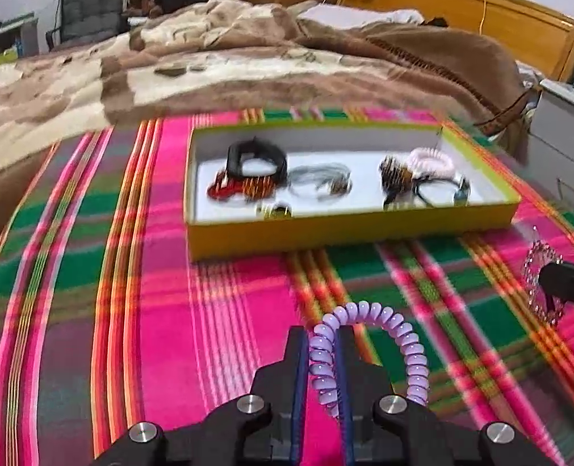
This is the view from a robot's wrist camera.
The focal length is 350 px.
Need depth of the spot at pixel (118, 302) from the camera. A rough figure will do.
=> 0.20 meters
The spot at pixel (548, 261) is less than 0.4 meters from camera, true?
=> yes
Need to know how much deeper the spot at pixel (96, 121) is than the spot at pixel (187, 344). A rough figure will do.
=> 0.36 meters
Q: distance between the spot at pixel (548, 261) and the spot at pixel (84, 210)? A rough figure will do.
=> 0.35 meters
